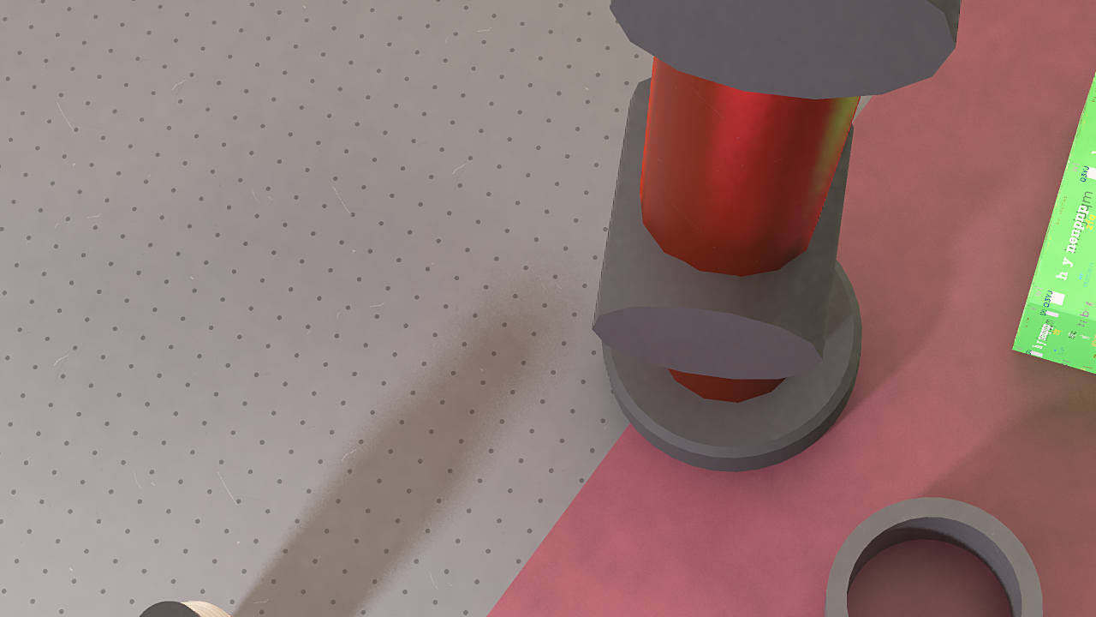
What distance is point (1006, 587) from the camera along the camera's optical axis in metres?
1.00

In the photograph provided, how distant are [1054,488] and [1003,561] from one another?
0.06 meters

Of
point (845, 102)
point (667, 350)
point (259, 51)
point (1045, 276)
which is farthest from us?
point (259, 51)

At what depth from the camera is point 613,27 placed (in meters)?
1.12

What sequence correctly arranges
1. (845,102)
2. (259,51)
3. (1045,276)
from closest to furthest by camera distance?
(845,102)
(1045,276)
(259,51)

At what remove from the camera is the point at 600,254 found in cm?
108.5

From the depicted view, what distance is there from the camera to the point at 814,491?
1038 mm

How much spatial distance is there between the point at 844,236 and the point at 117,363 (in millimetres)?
363

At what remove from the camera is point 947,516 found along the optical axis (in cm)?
98.0

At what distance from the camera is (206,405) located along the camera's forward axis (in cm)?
108.2

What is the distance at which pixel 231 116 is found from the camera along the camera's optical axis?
1128 millimetres

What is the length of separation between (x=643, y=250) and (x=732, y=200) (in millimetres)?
97

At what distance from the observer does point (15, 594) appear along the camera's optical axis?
41.80 inches

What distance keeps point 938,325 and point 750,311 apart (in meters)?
0.24

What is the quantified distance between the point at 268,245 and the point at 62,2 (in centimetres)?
18.0

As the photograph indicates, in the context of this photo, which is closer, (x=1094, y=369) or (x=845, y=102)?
(x=845, y=102)

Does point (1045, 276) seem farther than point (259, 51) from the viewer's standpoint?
No

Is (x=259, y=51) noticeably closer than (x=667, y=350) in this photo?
No

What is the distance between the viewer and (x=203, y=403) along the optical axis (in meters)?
1.08

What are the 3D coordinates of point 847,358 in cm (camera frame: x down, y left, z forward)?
(2.3, -13.8, 102.0)

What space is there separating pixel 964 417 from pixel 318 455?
1.014 ft

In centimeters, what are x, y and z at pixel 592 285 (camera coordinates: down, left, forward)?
(-1.1, -2.2, 108.1)

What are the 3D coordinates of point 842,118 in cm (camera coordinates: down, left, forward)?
(-6.2, -9.6, 72.1)
